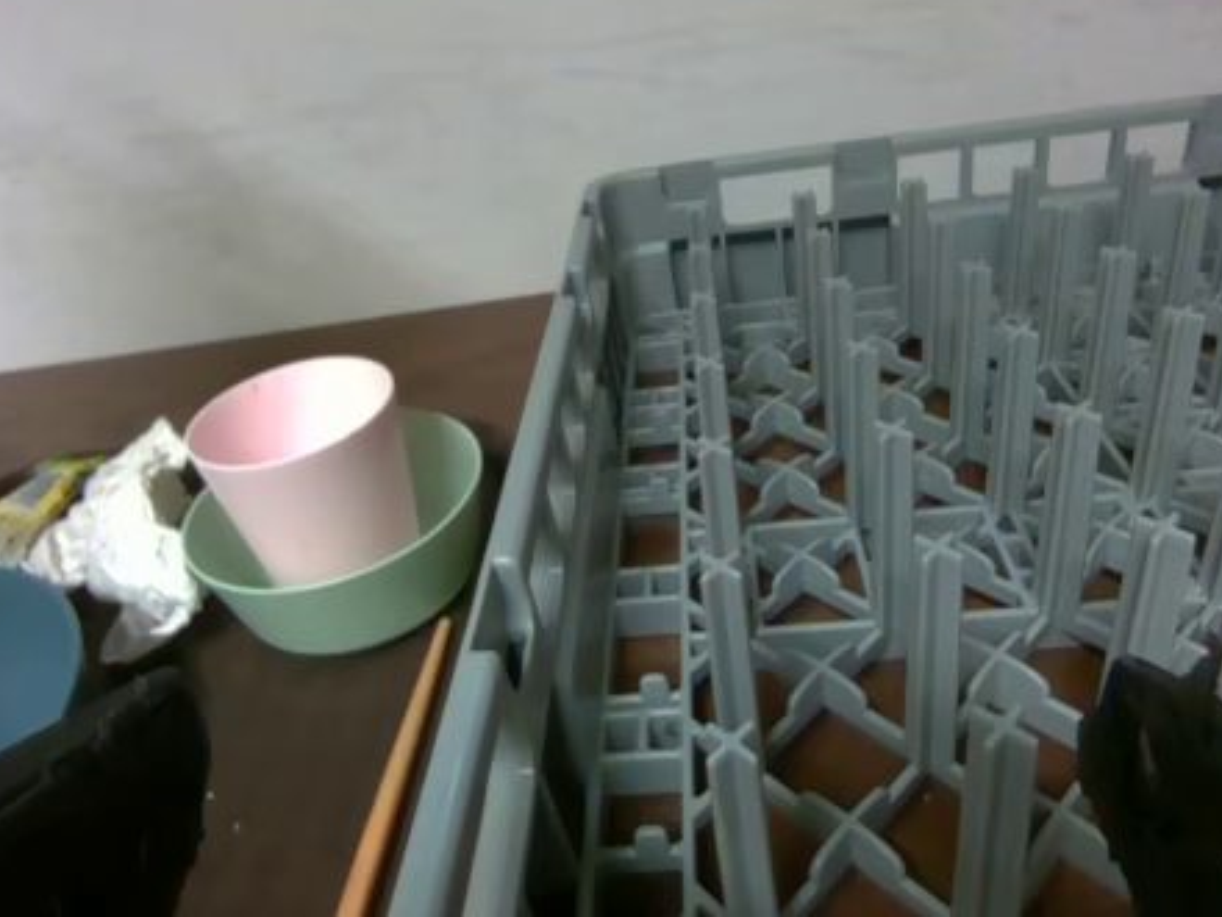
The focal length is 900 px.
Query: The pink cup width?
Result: Roughly 6.5 centimetres.
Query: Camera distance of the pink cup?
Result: Roughly 30.9 centimetres.
